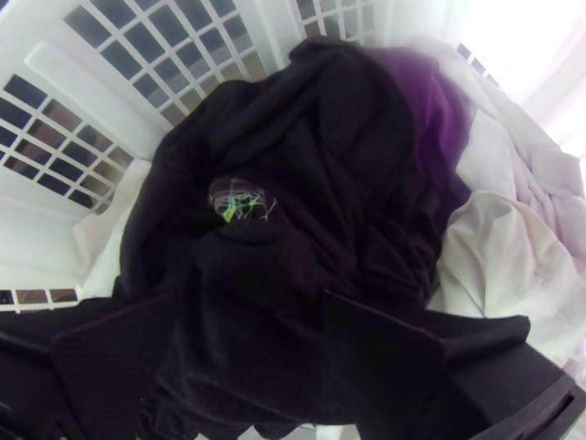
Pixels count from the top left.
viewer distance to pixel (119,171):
0.228 meters
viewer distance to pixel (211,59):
0.193 meters
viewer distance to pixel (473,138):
0.183 meters
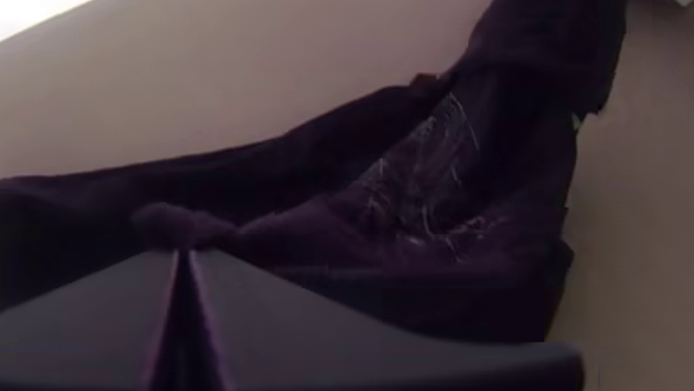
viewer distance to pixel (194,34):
0.479 meters
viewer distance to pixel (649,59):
0.551 meters
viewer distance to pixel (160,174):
0.387 meters
